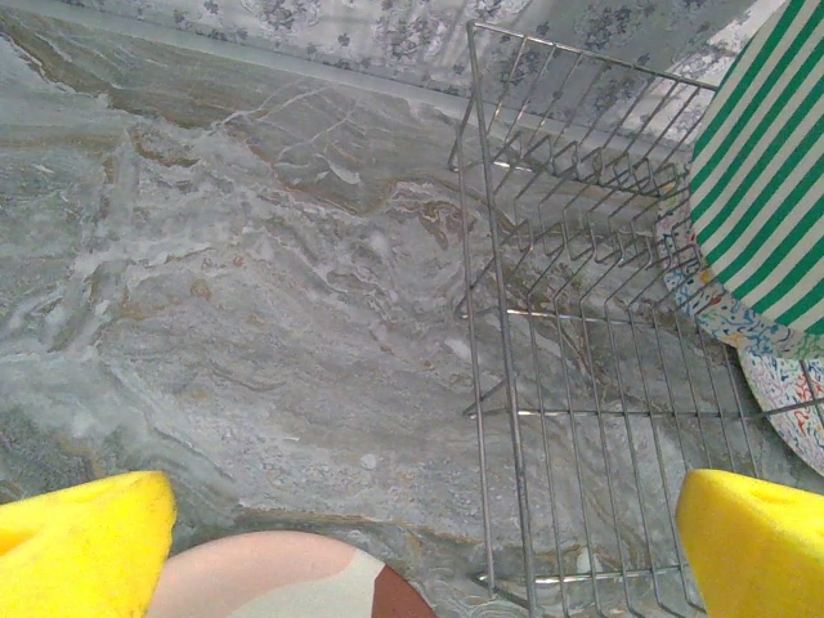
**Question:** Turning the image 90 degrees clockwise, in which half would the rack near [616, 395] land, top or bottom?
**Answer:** bottom

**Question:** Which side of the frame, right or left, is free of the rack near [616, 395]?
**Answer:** left

